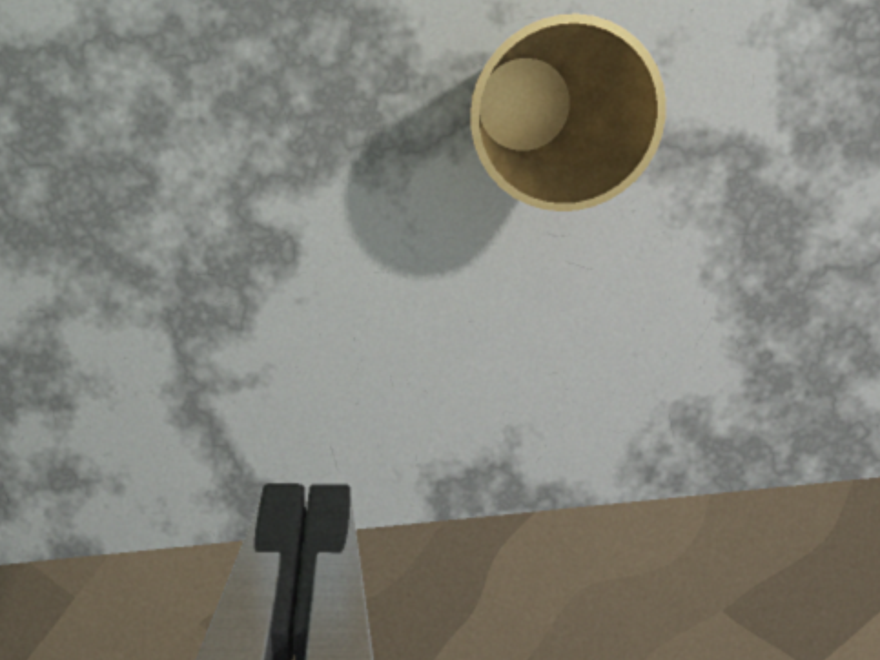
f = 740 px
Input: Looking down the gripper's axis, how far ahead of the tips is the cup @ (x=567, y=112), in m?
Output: The forward offset of the cup @ (x=567, y=112) from the gripper's fingertips along the gripper's axis is 0.249 m.
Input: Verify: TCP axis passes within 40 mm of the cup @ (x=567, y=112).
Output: No.
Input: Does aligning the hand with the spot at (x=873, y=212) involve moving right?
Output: Yes.
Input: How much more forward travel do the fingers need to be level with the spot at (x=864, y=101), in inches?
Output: The spot at (x=864, y=101) lies ahead of the gripper tips, along the gripper axis, by 9.9 in.
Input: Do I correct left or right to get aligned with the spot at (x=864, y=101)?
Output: In the photo, the spot at (x=864, y=101) is found to the right of the gripper.
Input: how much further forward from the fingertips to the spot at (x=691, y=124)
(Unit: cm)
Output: Along where the gripper points, the separation between its tips and the spot at (x=691, y=124) is 25.1 cm.
